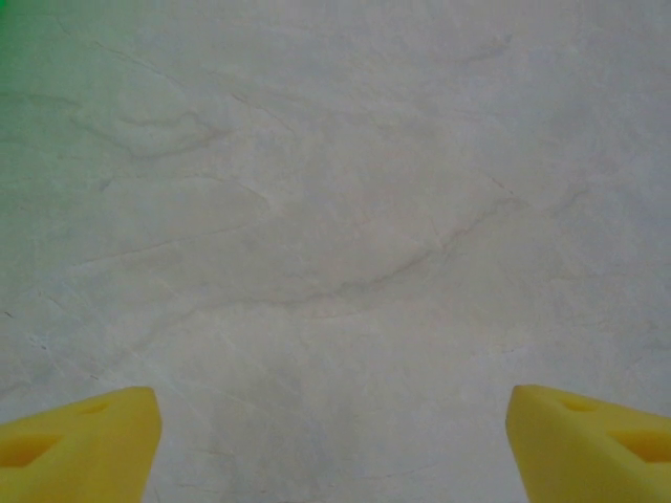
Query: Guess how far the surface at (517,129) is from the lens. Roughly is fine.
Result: 30 centimeters or so.
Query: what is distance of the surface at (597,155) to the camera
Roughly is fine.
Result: 31 centimeters, roughly.
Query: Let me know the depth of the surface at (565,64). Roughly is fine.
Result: Close to 33 centimeters.
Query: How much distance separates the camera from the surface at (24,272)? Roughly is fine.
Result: Looks like 23 centimeters.
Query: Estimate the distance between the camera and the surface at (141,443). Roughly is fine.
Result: It's 9 centimeters away.
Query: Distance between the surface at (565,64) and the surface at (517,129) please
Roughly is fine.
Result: ~8 centimeters
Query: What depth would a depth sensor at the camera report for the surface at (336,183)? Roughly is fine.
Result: It's 27 centimeters away.
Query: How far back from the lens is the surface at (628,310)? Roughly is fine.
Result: Looks like 27 centimeters.
